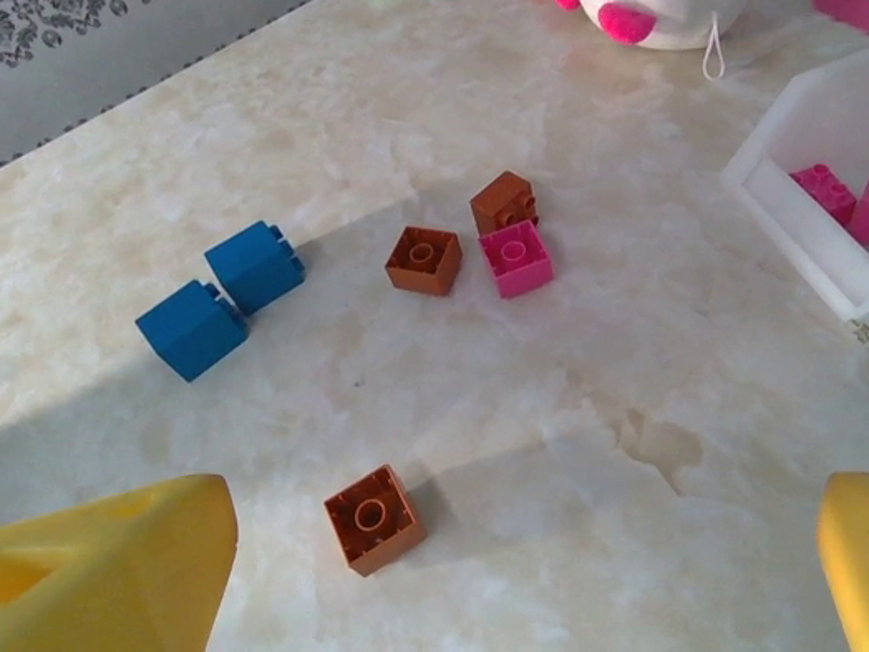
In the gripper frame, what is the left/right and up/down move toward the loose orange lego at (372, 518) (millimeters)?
left by 66 mm, down by 150 mm
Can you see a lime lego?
no
